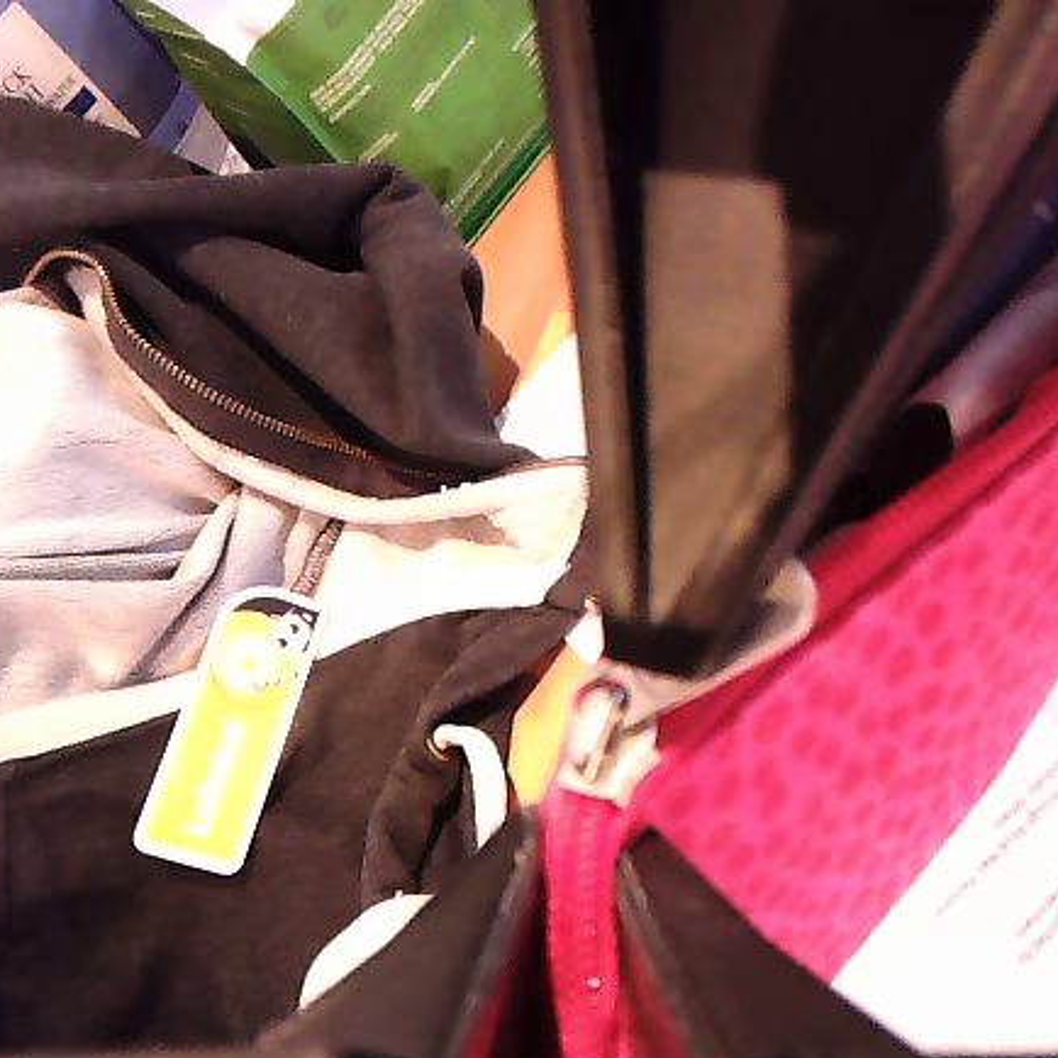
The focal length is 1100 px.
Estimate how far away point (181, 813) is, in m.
0.369
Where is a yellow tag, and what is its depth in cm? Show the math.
Pixel: (203, 810)
Edges: (183, 862), (284, 593)
Span in pixels = √((284 - 183)² + (862 - 593)²) = 287 px
True span ≈ 10.0 cm
Distance from the camera = focal length × true span / span in pixels = 1100 × 10.0 / 287 = 38.3 cm
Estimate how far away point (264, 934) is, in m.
0.367
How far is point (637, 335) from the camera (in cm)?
9.2
